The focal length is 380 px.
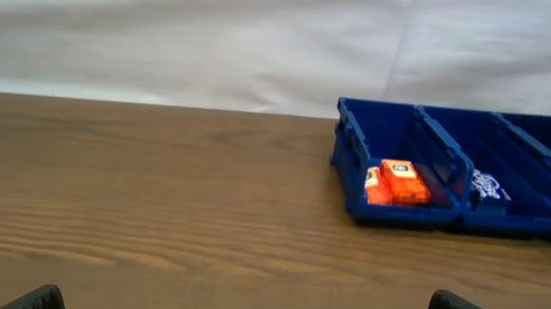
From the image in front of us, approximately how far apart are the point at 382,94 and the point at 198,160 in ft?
1.047

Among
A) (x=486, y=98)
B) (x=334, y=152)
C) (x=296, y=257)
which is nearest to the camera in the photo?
(x=296, y=257)

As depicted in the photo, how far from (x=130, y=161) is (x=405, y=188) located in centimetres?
32.0

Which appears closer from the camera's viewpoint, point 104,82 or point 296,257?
point 296,257

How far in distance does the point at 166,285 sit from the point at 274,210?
14.8cm

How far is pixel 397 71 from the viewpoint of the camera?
60.3 cm

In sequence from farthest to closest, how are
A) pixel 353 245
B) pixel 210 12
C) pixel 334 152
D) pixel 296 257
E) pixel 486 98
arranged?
pixel 486 98 > pixel 210 12 > pixel 334 152 > pixel 353 245 > pixel 296 257

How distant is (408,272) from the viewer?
13.75 inches

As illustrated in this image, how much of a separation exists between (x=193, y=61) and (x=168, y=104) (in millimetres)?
85

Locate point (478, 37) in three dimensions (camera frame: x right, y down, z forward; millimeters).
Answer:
(293, -169, 585)

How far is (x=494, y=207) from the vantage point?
427 millimetres

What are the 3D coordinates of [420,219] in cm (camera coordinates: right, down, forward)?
(14.2, 6.5, 38.4)

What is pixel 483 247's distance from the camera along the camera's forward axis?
1.297ft

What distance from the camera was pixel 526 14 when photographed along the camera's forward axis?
572mm

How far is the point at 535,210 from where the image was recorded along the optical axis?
0.410 meters

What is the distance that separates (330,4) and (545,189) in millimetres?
346

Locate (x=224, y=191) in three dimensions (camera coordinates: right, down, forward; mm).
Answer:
(-59, 42, 423)

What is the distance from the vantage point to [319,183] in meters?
0.463

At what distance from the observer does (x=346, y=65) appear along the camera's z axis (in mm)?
594

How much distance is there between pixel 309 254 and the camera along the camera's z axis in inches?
13.90

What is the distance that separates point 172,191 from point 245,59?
26.3 centimetres

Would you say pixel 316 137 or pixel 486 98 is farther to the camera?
pixel 486 98

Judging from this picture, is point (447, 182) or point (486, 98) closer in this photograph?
point (447, 182)
